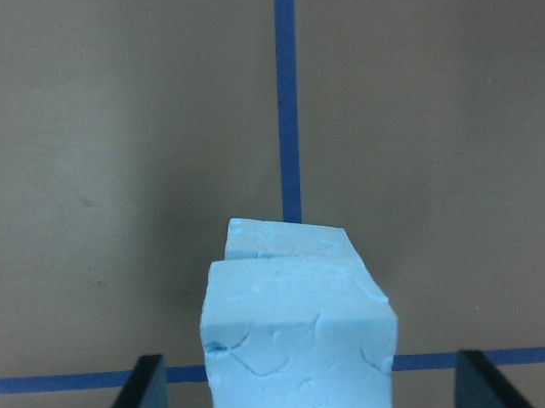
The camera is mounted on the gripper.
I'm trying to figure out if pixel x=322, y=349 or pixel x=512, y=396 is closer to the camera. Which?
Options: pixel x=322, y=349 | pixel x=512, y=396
pixel x=512, y=396
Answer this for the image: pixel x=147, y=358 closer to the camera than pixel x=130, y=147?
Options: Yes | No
Yes
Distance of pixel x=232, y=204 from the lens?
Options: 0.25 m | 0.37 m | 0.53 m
0.25 m
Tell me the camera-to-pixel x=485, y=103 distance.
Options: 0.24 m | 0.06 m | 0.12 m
0.24 m
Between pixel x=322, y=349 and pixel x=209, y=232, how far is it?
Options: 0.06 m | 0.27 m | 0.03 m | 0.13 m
0.13 m
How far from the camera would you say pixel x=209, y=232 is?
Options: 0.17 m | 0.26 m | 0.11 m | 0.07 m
0.26 m
